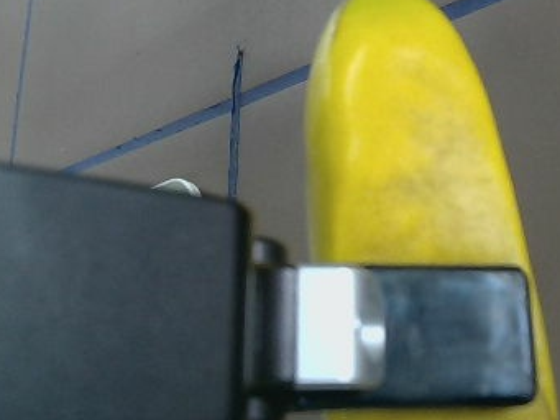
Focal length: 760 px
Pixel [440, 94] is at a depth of 12.7 cm.
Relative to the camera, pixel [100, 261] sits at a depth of 8.6 cm.
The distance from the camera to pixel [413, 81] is 12.7 cm.
